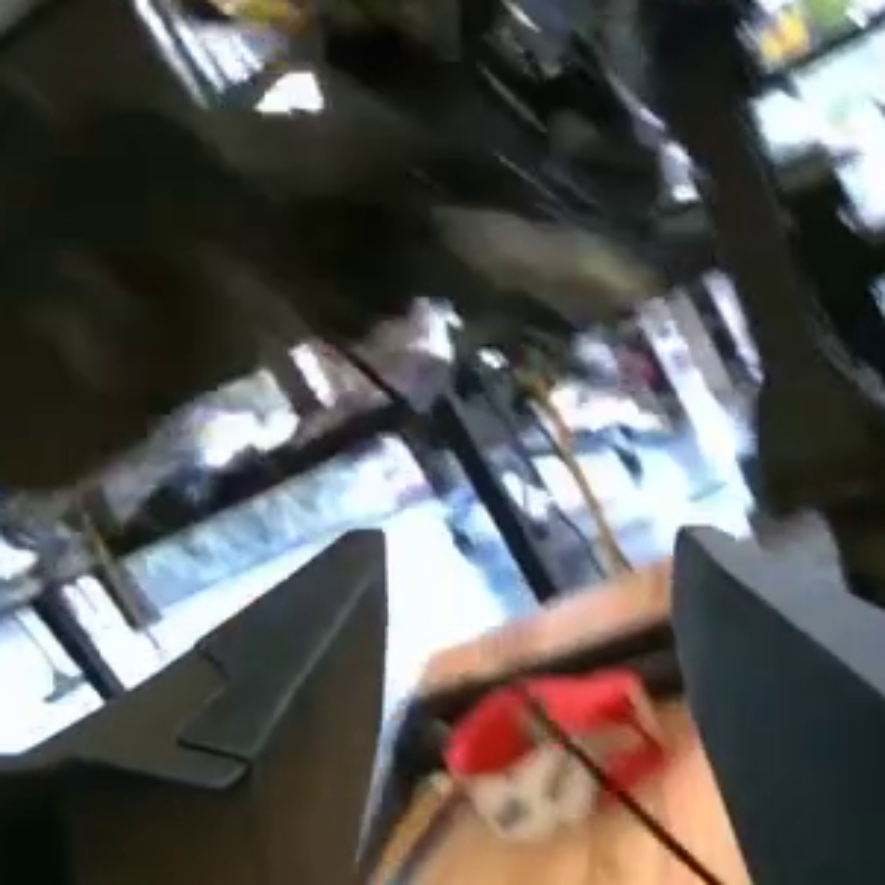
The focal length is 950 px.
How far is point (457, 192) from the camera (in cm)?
23.1
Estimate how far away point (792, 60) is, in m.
2.865
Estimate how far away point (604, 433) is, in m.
3.399
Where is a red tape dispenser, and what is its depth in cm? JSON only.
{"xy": [518, 771], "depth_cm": 55.7}
